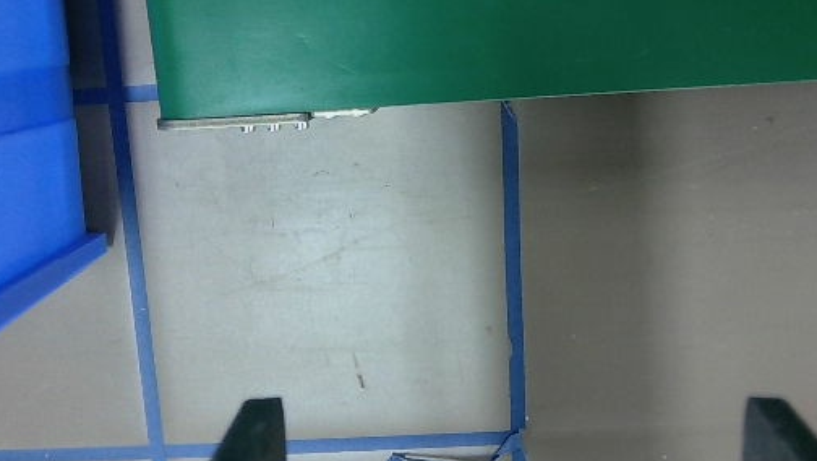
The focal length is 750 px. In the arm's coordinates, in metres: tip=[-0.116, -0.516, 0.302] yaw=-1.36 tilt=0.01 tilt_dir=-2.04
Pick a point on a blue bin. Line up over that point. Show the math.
Blue bin: pixel (13, 237)
Going straight down, the gripper lands at: (481, 174)
Offset right in the picture: about -0.245 m
Offset up in the picture: about -0.014 m
Picture right, in the arm's axes = (cos(yaw), sin(yaw)) = (cos(-1.36), sin(-1.36)) = (0.209, -0.978)
Picture up, in the arm's axes = (-sin(yaw), cos(yaw)) = (0.978, 0.209)
Move = offset right * picture right + offset up * picture up = -0.245 * (0.209, -0.978) + (-0.014) * (0.978, 0.209) = (-0.065, 0.237) m
Goal = tip + move = (-0.116, -0.516) + (-0.065, 0.237) = (-0.181, -0.279) m
Distance to move = sqrt((-0.065)^2 + 0.237^2) = 0.246 m
Lined up to begin with (within 0.02 m)? 0.246 >= 0.02, so no
